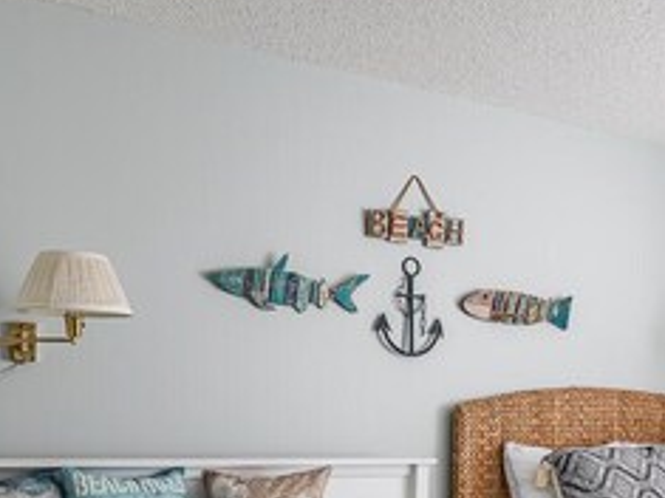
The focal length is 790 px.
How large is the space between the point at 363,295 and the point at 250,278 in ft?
1.51

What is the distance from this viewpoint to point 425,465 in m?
2.70

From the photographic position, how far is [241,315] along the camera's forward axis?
2.63 m

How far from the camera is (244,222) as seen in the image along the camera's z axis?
2685 millimetres

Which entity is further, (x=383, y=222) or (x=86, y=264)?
(x=383, y=222)

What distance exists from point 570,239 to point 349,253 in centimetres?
107

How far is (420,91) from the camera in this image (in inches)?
122

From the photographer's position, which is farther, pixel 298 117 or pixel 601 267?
pixel 601 267

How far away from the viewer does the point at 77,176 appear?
2454mm

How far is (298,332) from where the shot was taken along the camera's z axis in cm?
273

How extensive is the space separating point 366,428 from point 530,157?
4.36ft

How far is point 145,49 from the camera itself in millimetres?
2626

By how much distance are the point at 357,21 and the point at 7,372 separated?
59.7 inches

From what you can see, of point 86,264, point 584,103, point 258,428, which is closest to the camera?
point 86,264

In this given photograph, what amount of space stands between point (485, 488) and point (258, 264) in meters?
1.21

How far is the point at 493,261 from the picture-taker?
3167 millimetres

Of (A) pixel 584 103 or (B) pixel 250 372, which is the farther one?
(A) pixel 584 103

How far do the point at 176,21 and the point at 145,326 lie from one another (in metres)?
0.97

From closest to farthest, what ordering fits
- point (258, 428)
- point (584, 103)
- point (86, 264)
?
point (86, 264) → point (258, 428) → point (584, 103)

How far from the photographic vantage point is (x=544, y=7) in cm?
250

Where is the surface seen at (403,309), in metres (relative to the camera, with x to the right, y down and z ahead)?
(0.26, 0.24, 2.93)

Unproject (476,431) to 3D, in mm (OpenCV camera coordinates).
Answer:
(546, 709, 2939)

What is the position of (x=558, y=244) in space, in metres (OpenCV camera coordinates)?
(0.93, 0.01, 3.34)
